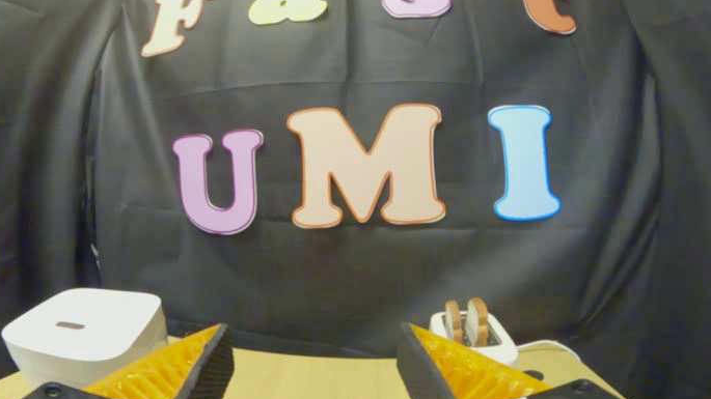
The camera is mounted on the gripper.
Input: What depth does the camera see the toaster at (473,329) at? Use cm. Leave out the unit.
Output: 49.8
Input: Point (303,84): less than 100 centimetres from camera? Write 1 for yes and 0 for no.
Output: 1
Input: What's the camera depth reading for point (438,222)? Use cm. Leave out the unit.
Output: 76.0
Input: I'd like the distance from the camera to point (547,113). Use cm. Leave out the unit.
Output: 73.2
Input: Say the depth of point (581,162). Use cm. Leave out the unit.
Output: 71.1
